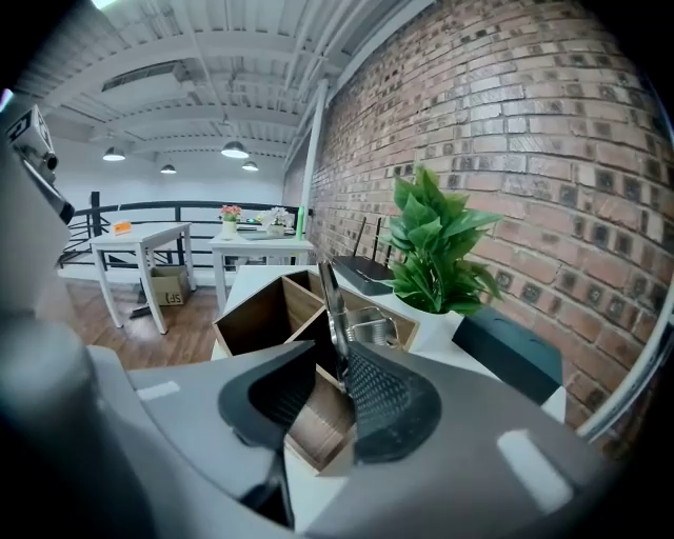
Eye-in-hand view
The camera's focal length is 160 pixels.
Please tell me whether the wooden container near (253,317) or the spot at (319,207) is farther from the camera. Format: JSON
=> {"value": "spot at (319,207)"}
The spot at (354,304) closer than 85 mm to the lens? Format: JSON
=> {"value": false}
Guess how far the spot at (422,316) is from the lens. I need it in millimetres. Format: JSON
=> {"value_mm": 220}
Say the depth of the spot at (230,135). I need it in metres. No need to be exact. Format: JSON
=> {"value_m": 3.00}
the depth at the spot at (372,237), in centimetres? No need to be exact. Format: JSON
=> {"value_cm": 81}
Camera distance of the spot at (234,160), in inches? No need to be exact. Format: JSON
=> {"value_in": 136}
